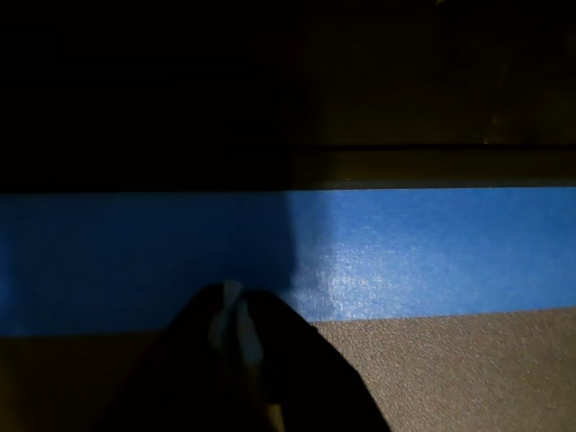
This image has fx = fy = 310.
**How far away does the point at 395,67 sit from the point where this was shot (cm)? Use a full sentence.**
From the viewpoint of this photo, the point at 395,67 is 9.8 cm away.

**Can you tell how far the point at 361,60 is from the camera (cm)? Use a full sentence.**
The distance from the camera to the point at 361,60 is 9.8 cm.

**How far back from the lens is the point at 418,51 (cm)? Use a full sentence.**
The distance from the camera to the point at 418,51 is 9.8 cm.

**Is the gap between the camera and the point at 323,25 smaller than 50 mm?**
No

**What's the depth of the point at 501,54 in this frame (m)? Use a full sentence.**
From the viewpoint of this photo, the point at 501,54 is 0.099 m away.

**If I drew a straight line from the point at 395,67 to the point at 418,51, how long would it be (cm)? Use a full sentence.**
The Euclidean distance from the point at 395,67 to the point at 418,51 measures 0.8 cm.

